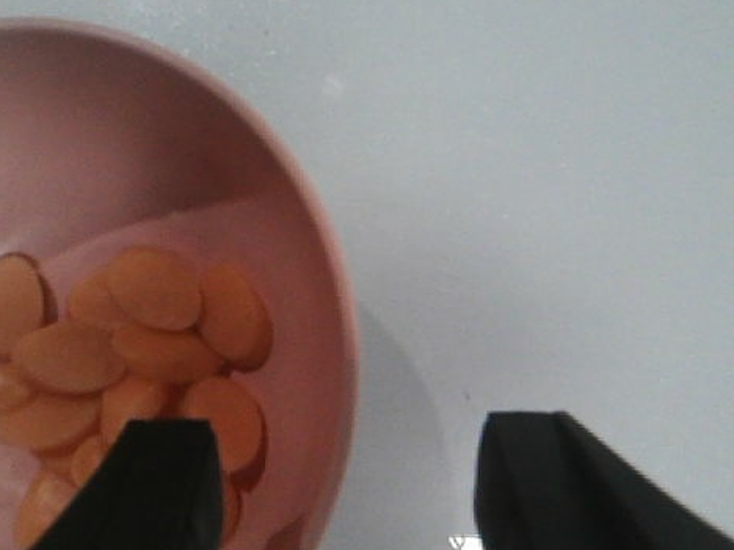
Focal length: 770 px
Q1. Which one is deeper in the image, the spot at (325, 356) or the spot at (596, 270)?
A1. That would be the spot at (596, 270).

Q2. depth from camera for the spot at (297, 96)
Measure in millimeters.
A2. 213 millimetres or so.

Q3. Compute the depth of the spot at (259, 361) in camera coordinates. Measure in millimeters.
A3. About 192 millimetres.

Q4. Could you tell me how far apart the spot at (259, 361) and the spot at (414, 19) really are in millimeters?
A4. Looks like 104 millimetres.

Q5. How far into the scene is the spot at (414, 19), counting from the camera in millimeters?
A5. I'd say 216 millimetres.

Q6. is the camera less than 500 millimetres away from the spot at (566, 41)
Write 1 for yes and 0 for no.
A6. 1

